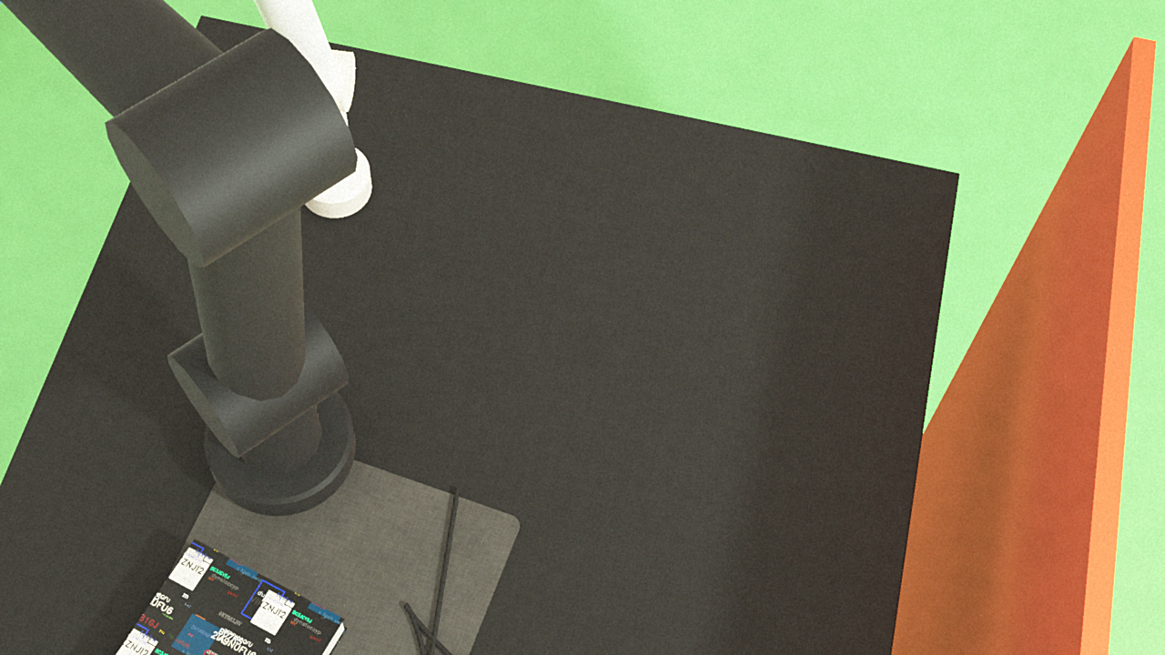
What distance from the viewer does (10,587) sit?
4.735ft

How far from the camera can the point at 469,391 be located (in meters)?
1.549

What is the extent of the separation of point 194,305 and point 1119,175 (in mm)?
851

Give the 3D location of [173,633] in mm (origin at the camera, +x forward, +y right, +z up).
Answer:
(1401, -346, -259)

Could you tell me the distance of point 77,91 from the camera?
9.090 feet

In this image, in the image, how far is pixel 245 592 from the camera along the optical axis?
1.420 m

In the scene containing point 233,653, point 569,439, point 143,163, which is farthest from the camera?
point 569,439

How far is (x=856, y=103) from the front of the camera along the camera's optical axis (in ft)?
9.250

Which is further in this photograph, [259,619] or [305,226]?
[305,226]

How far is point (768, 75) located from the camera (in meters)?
2.840

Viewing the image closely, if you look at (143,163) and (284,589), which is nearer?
(143,163)

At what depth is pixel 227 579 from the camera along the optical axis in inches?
56.11

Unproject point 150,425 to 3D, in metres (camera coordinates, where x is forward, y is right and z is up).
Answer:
(1.520, -0.396, -0.090)

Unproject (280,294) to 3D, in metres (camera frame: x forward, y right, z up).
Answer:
(1.134, -0.206, 0.023)

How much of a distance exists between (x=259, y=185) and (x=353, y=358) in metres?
0.621

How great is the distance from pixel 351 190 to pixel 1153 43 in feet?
2.468

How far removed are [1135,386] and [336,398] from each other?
1534 millimetres

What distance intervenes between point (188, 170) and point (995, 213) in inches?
79.20

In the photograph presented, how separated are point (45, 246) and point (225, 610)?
1.385m

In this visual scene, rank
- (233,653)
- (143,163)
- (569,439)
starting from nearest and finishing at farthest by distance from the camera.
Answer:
(143,163) < (233,653) < (569,439)

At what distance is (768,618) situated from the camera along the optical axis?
1456 mm

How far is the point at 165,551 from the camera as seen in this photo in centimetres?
146.4

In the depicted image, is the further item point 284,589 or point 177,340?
point 177,340
